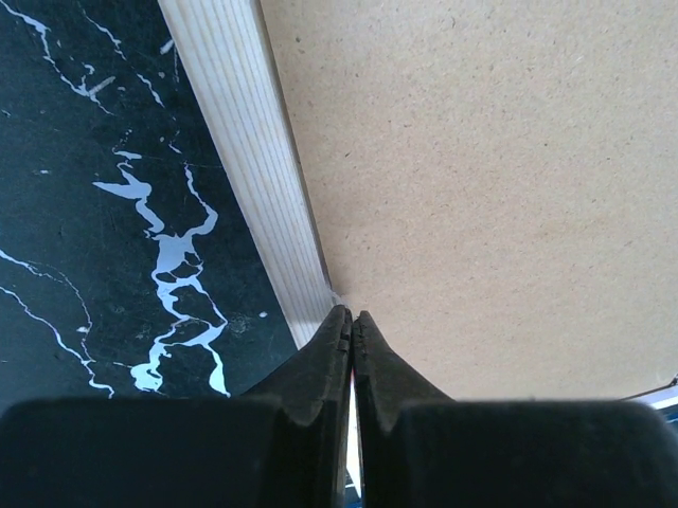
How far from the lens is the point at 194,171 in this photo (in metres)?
0.126

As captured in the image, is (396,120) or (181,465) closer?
(181,465)

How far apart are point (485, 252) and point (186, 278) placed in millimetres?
102

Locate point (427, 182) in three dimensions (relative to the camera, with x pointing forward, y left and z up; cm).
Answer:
(13.1, -2.6, 2.1)

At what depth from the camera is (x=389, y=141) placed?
119 millimetres

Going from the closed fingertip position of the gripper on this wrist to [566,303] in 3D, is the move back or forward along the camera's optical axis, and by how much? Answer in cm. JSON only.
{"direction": "forward", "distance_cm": 4.5}

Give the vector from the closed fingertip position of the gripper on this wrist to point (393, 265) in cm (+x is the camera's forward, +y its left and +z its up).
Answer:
(0.5, -1.4, 1.5)

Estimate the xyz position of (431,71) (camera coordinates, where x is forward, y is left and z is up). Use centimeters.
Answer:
(10.7, -2.2, 4.3)

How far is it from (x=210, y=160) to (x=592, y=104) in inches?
4.14

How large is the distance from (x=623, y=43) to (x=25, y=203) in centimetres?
15.9

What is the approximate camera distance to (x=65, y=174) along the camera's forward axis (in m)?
0.119

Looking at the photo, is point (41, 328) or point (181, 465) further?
point (41, 328)

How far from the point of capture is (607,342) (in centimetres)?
23.0

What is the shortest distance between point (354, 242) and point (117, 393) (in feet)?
0.409

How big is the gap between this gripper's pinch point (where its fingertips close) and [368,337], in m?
0.038

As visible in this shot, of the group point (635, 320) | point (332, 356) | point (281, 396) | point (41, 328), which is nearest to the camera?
point (281, 396)

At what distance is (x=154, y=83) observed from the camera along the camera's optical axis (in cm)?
10.7

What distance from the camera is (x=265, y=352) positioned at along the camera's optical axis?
0.193 metres

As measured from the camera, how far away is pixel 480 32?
10.3 centimetres

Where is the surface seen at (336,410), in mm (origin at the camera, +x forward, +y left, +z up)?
(73, 0, -25)

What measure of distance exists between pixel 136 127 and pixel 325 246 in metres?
0.061

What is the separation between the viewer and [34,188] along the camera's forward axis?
0.120 meters

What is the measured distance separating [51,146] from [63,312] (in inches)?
2.53

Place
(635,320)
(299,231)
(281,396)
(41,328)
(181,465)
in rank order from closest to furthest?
(181,465), (281,396), (299,231), (41,328), (635,320)

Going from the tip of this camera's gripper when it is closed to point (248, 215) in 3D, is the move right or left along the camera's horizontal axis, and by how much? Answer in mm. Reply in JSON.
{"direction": "left", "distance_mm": 28}

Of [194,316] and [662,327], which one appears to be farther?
[662,327]

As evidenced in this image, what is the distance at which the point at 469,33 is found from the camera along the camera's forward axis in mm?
102
